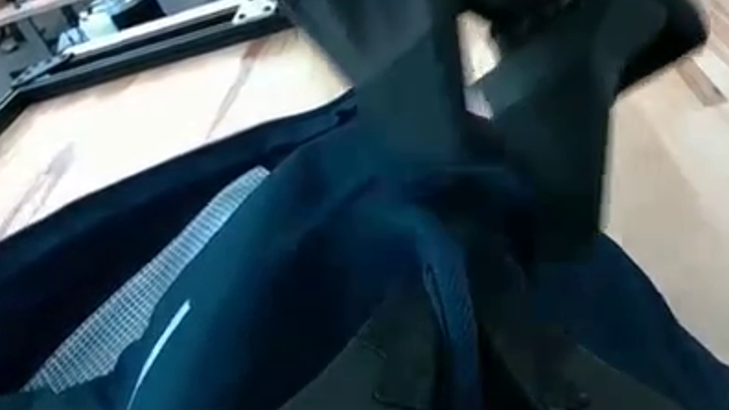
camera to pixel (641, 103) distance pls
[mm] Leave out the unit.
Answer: 363
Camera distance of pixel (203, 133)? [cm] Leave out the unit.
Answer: 52.7
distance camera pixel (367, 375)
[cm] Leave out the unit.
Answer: 6.5
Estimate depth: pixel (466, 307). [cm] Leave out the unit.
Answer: 8.5
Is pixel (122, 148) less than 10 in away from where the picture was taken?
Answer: Nope.
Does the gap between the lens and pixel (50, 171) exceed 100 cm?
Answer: Nope.
